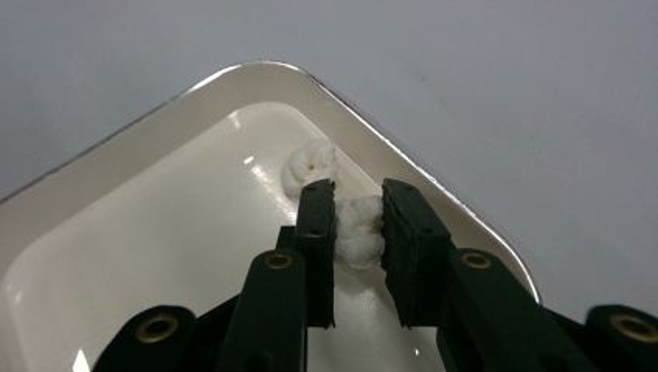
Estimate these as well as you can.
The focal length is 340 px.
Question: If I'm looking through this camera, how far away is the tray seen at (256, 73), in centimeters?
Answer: about 14.5 cm

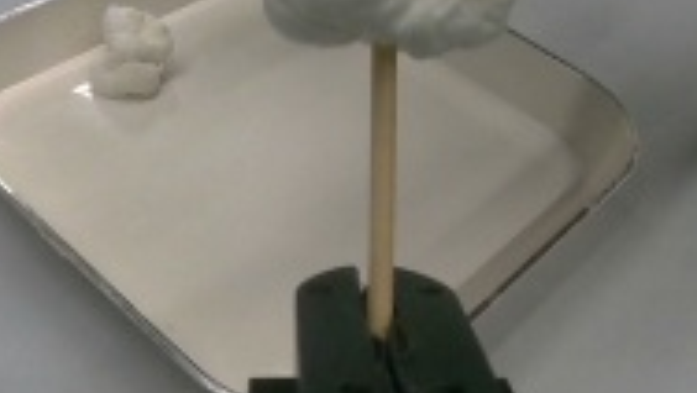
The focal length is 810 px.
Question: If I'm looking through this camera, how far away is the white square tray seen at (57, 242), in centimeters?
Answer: about 17.0 cm

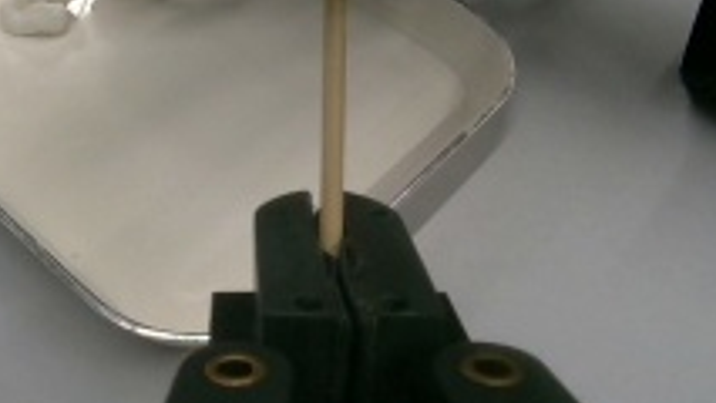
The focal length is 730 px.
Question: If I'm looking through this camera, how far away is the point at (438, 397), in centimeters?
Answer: about 6.9 cm

